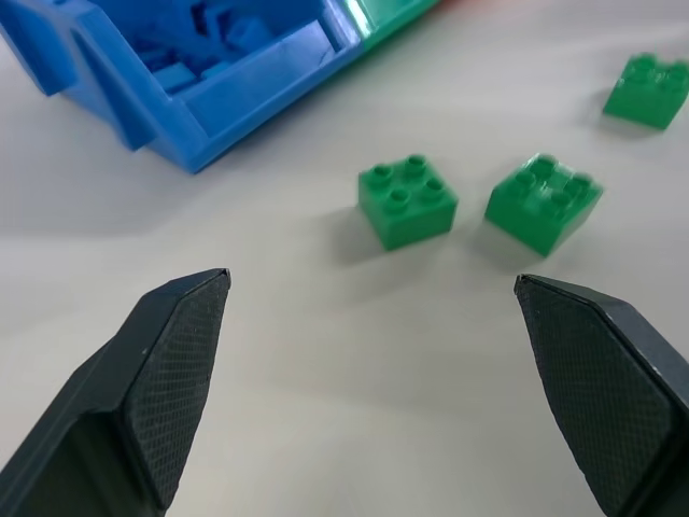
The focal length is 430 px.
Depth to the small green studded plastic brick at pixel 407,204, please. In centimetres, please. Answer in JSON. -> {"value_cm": 16.5}
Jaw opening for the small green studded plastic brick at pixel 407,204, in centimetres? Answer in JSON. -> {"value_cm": 3.6}
